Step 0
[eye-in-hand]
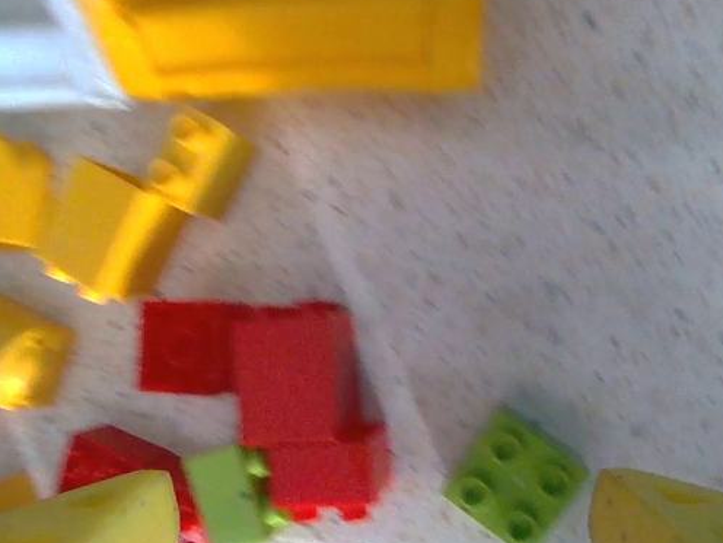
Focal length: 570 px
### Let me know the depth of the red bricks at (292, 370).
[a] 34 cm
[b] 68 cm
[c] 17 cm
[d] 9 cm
c

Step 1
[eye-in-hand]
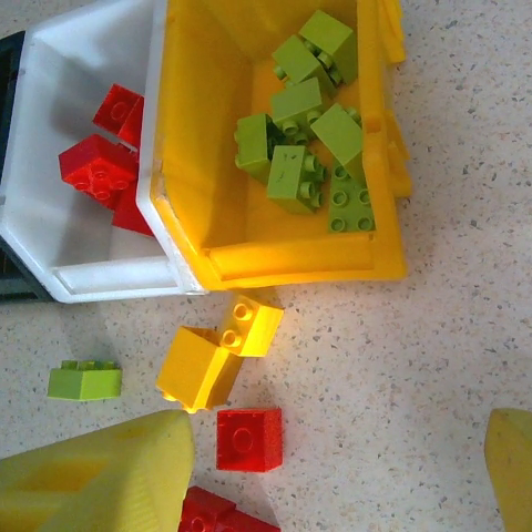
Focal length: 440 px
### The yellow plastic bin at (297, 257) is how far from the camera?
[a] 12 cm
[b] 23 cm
b

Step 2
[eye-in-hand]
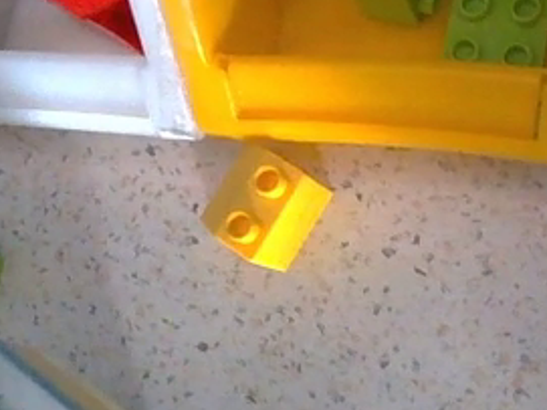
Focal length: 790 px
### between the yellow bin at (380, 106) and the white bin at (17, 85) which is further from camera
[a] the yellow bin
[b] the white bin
b

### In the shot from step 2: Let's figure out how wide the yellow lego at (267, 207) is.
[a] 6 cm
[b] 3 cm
b

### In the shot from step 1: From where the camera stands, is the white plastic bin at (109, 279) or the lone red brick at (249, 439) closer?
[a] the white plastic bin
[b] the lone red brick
b

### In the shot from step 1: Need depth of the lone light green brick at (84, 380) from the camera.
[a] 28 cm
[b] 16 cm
a

